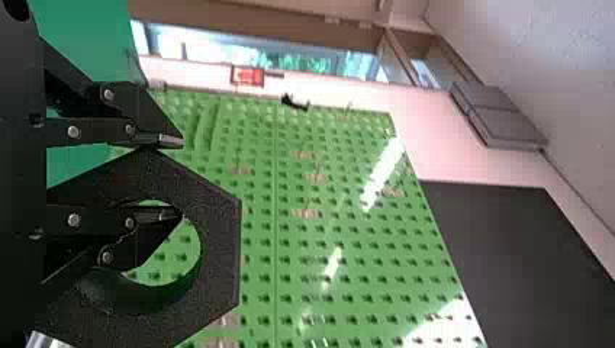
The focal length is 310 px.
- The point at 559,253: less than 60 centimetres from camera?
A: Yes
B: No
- B: No
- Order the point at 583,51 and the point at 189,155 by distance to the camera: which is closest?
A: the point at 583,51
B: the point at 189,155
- B: the point at 189,155
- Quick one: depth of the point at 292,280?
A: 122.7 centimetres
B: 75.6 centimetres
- B: 75.6 centimetres
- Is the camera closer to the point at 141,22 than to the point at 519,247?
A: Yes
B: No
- B: No
